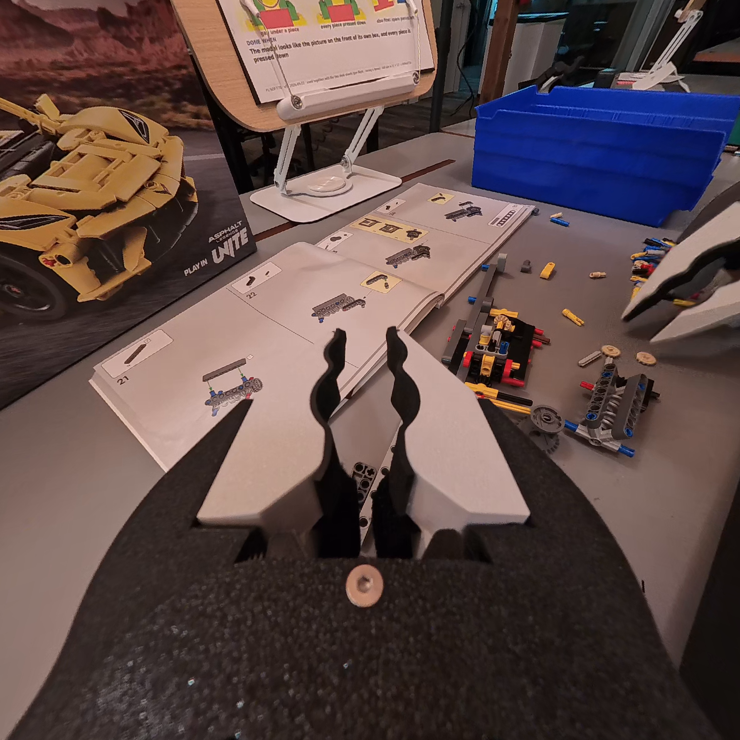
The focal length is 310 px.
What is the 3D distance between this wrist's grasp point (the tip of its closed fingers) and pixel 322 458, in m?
0.085

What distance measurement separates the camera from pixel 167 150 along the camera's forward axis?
27.7cm

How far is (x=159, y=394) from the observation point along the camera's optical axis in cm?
24.6

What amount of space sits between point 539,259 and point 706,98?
37.2 cm

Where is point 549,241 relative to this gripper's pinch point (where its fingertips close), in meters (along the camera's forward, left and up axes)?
(0.230, -0.221, 0.144)

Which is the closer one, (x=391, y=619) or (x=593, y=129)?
(x=391, y=619)

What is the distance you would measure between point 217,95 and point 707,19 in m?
4.244

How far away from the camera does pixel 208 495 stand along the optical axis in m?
0.067

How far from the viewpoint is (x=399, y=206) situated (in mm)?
463

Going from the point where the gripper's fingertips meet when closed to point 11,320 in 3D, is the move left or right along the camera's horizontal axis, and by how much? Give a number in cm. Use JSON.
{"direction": "left", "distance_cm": 26.7}

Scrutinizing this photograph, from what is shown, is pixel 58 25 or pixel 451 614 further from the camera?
pixel 58 25

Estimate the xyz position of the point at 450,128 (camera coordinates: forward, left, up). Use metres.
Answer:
(0.771, -0.199, 0.600)

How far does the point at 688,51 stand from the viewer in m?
2.418

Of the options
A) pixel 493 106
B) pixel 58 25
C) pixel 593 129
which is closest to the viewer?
pixel 58 25

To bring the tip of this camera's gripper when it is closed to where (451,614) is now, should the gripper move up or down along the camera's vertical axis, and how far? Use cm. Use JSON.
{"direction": "down", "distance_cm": 5.1}

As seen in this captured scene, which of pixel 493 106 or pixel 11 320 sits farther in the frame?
pixel 493 106

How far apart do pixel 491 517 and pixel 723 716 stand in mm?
152

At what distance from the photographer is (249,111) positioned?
1.084ft

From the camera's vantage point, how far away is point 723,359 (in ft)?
0.815

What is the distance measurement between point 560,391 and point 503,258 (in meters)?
0.160

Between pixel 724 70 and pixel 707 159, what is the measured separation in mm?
2600

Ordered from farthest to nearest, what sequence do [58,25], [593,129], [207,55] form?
[593,129], [207,55], [58,25]

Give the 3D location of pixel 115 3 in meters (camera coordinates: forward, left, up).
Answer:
(0.221, 0.181, 0.261)

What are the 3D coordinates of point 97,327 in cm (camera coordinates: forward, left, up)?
(28.0, 24.5, 3.8)

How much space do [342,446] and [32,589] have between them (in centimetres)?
18.0

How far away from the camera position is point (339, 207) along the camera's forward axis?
474 mm

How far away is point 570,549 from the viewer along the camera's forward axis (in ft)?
0.191
